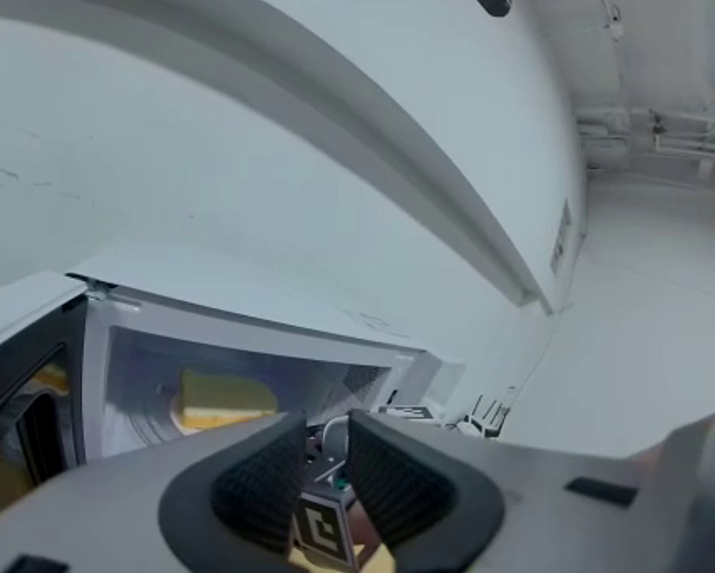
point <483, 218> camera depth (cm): 106
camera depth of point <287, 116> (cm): 57
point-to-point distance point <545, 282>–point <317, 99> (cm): 191
